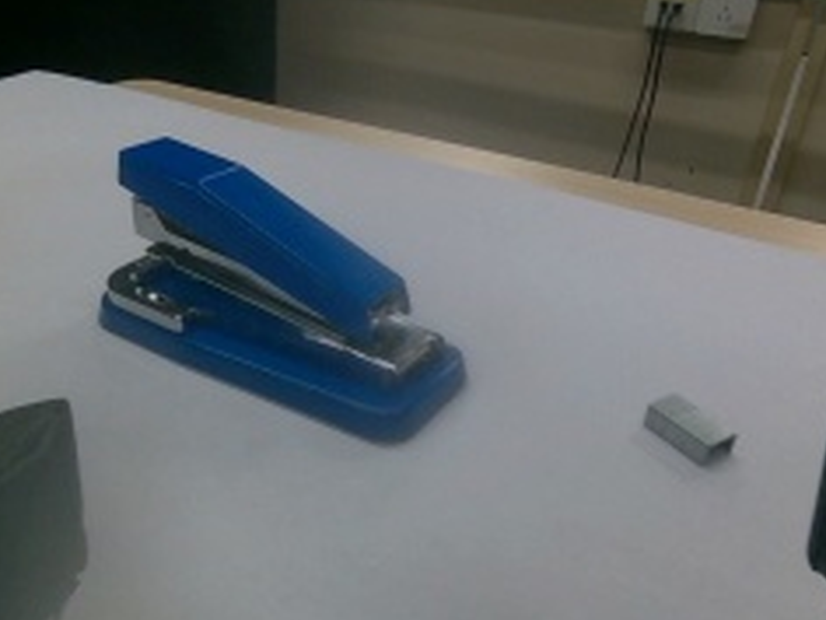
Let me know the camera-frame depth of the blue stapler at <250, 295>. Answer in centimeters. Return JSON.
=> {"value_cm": 25.3}
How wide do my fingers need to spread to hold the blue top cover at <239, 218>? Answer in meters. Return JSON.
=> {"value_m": 0.027}
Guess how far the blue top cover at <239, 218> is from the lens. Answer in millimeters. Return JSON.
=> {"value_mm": 241}
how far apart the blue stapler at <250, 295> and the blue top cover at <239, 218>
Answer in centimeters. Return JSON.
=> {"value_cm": 2.6}
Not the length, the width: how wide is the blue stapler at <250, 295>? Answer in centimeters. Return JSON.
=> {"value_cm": 6.0}
